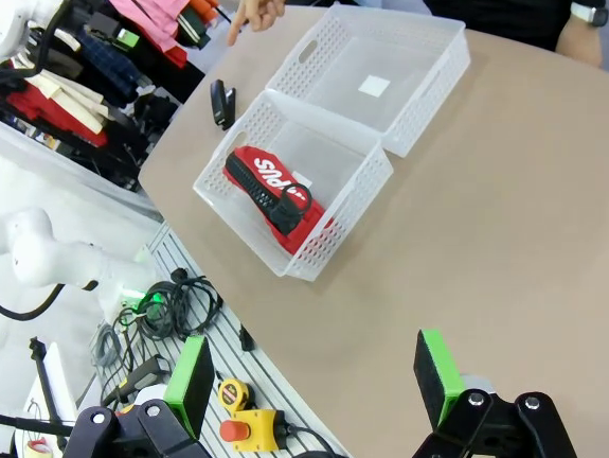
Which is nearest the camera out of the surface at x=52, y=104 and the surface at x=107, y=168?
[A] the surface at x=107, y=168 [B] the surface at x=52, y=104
B
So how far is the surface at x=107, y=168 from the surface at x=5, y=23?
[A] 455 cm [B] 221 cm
B
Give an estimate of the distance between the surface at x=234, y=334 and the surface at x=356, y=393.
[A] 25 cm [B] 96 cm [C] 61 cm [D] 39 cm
D
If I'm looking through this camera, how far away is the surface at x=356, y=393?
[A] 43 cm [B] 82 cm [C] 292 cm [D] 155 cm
A
